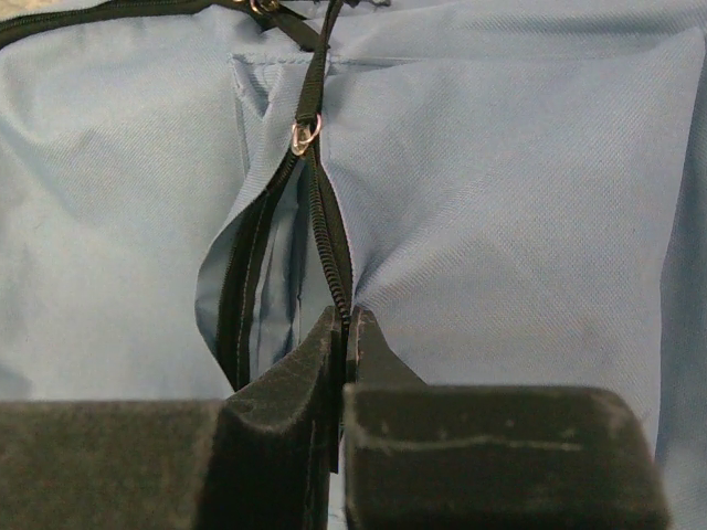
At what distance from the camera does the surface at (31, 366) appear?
About 275 millimetres

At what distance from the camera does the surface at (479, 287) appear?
About 197 millimetres

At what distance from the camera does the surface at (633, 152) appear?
About 195 millimetres

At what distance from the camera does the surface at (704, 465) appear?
About 219 millimetres

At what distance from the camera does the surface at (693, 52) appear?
About 200 millimetres

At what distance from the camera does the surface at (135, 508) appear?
About 30 millimetres

